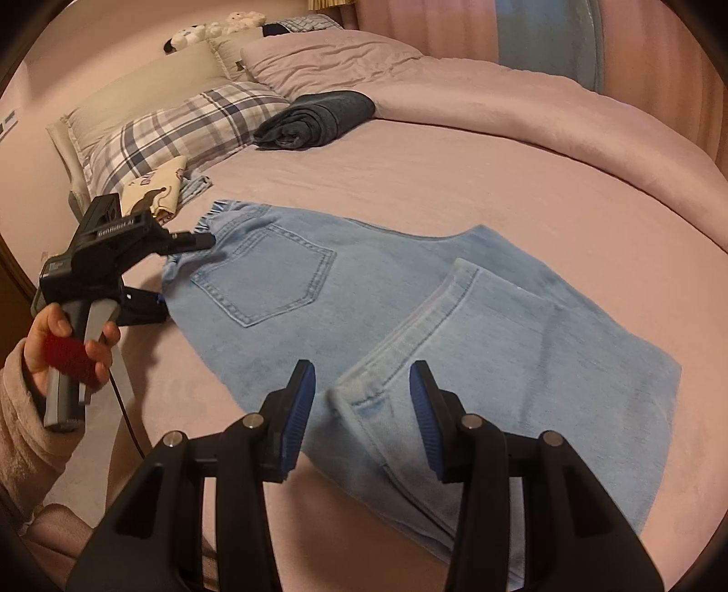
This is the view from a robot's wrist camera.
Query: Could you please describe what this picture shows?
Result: A pair of light blue jeans lies partly folded on a pink bed, with one hand-held gripper at its left end and another gripper's open jaws in the foreground, while pillows and a rolled dark garment sit further back.
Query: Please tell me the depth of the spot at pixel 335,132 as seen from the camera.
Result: about 18.8 inches
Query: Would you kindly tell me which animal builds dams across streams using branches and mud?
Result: Beavers build dams across streams with branches and mud.
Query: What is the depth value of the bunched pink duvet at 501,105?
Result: about 14.9 inches
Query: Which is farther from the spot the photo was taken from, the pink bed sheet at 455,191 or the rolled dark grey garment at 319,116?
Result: the rolled dark grey garment
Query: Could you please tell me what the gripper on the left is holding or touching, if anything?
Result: The waist end of the light blue jeans.
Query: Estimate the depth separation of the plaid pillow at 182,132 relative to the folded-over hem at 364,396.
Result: about 13.0 inches
